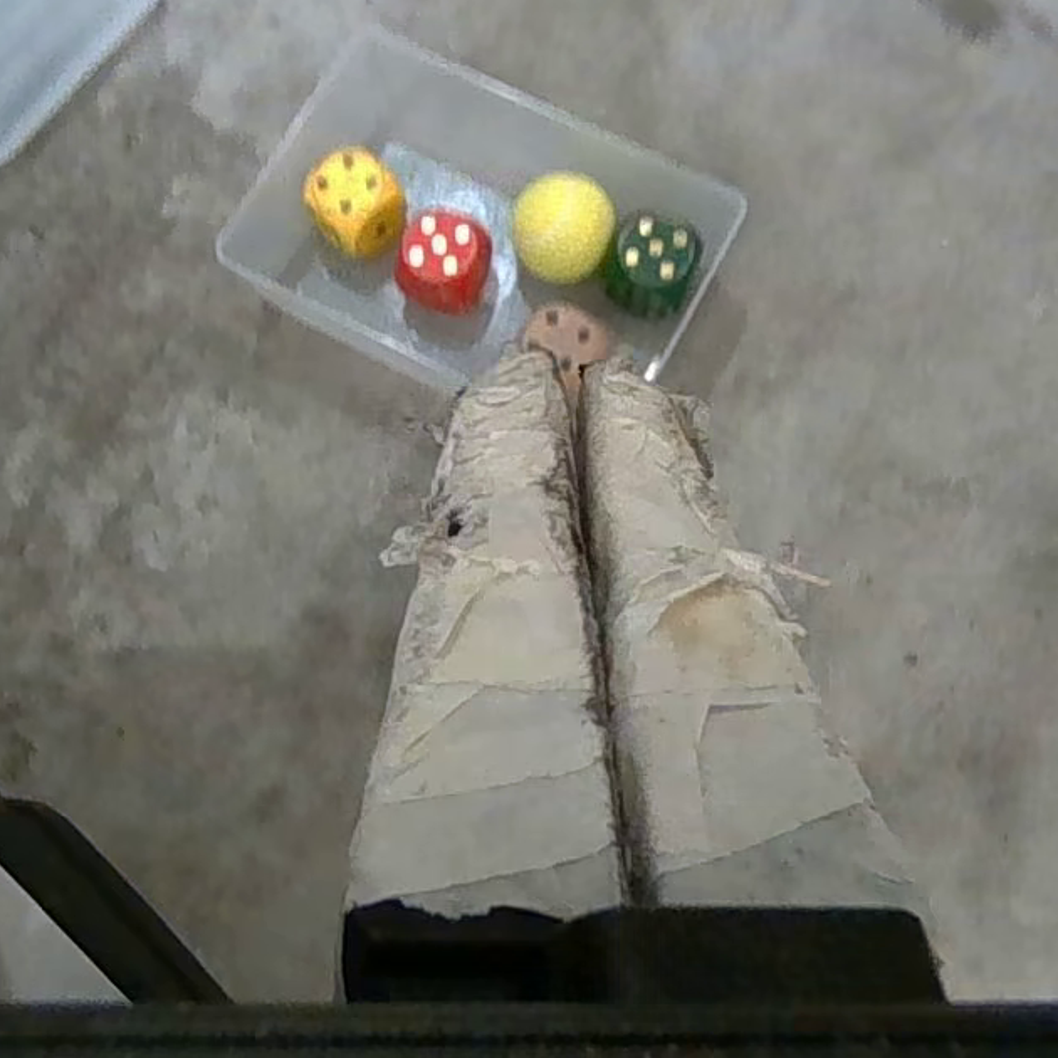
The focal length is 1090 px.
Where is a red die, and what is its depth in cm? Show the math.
Location: (445, 249)
Edge pixels: (429, 308), (457, 213)
Span in pixels = √((457 − 429)² + (308 − 213)²) = 99 px
Real span ≈ 5.9 cm
Depth = focal length × real span ÷ span in pixels = 1090 × 5.9 ÷ 99 = 65.0 cm
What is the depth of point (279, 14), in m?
0.754
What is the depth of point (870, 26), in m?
0.724
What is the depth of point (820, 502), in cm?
64.3
